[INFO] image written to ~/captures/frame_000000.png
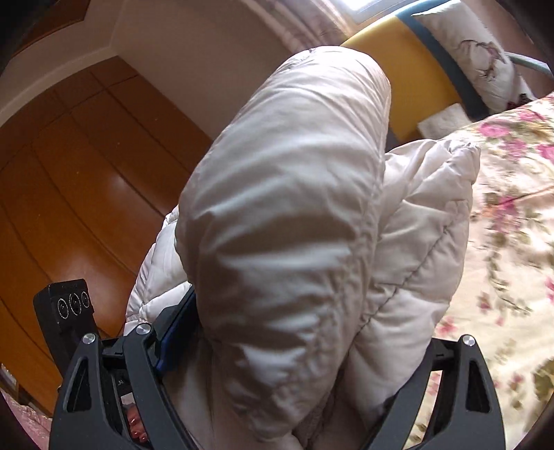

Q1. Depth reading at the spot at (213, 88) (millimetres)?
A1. 1265 millimeters

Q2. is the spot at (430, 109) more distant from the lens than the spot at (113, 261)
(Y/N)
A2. N

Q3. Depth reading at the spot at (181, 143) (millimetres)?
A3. 1407 millimeters

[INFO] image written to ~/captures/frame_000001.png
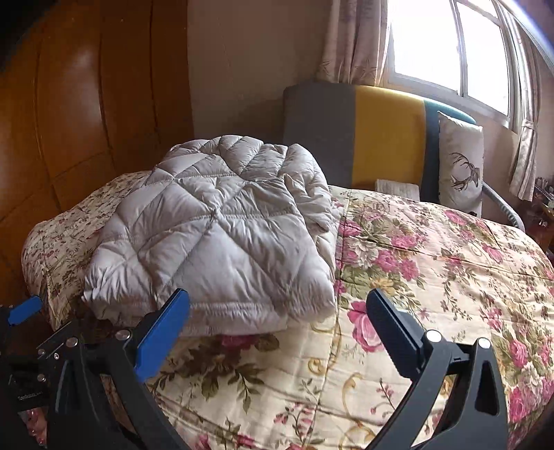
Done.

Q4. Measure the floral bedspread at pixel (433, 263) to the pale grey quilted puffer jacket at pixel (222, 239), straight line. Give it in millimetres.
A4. 324 millimeters

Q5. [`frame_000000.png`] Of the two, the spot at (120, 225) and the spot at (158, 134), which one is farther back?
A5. the spot at (158, 134)

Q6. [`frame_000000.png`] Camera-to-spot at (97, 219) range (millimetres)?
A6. 890 millimeters

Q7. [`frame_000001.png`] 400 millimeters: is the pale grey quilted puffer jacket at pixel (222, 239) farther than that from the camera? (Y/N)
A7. N

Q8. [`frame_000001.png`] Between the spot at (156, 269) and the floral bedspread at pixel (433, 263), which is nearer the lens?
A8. the spot at (156, 269)

